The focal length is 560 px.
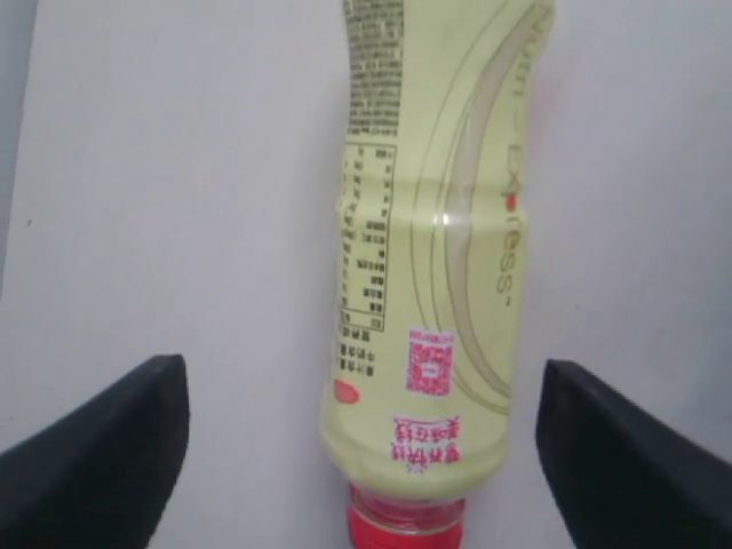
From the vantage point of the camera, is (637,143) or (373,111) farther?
(637,143)

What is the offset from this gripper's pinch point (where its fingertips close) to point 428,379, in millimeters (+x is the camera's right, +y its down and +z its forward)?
(17, 5, 41)

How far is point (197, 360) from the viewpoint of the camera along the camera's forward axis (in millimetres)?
261

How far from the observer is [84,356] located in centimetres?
28.5

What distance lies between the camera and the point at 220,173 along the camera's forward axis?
0.243 m

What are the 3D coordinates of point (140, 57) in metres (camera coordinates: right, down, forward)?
(-0.098, -0.084, 0.248)

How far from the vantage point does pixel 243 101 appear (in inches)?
9.23

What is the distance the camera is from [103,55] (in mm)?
255

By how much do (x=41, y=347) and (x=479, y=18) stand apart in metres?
0.269

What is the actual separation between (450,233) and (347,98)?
0.089m

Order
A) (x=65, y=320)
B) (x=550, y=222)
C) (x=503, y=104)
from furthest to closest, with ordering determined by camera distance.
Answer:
(x=65, y=320), (x=550, y=222), (x=503, y=104)

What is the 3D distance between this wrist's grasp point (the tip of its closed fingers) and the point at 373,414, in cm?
4.9

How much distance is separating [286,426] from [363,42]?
168 mm

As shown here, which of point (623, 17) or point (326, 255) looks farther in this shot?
point (326, 255)

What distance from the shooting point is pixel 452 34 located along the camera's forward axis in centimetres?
14.8

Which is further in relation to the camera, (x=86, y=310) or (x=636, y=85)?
(x=86, y=310)

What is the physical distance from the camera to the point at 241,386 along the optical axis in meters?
0.255

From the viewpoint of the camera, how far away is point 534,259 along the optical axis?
20.4cm

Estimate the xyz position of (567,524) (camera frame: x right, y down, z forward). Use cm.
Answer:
(3.8, 5.1, 10.6)

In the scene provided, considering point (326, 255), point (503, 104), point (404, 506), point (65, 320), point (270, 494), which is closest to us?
point (503, 104)

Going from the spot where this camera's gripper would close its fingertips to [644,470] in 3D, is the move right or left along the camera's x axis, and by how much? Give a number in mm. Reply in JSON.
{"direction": "right", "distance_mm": 38}

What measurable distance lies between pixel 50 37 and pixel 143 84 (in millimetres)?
56

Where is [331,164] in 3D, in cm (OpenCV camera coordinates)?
(-1.3, -3.4, 22.5)

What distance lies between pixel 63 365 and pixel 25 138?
11.4cm

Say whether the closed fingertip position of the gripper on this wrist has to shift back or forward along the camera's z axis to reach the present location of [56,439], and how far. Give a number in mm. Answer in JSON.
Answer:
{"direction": "back", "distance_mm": 38}

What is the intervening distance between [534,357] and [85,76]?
23.0 cm

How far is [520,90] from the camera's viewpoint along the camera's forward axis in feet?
0.513
